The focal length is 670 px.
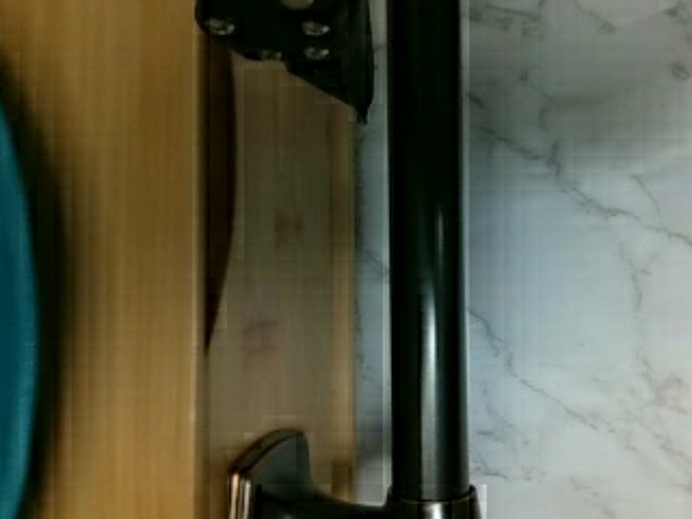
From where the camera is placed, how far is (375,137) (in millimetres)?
281

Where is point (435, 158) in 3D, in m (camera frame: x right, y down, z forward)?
(0.025, -0.028, 0.182)

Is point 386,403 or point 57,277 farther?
point 386,403

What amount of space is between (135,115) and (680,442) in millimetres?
215

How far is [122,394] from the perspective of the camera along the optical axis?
0.525ft

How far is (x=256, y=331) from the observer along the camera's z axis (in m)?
0.20

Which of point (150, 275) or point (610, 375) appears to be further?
point (610, 375)

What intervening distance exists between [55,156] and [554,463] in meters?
0.20

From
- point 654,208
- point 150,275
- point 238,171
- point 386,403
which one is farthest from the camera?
point 386,403

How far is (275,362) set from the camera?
0.21 meters

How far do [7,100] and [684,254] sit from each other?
224mm

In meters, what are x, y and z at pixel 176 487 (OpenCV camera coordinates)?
(-0.038, 0.051, 0.155)

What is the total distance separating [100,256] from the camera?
163mm

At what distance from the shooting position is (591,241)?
252mm

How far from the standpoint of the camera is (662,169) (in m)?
0.24

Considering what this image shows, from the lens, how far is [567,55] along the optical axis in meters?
0.26

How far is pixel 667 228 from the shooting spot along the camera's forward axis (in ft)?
0.80

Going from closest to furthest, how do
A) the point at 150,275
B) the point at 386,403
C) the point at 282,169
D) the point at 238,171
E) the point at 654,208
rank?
the point at 150,275 → the point at 238,171 → the point at 282,169 → the point at 654,208 → the point at 386,403

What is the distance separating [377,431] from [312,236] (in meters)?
0.09

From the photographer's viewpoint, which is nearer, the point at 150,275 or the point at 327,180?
the point at 150,275

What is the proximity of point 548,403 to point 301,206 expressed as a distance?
0.401ft

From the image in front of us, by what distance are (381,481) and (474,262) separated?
0.314 feet

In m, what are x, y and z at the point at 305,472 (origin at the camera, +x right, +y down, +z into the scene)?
(-0.012, 0.066, 0.208)
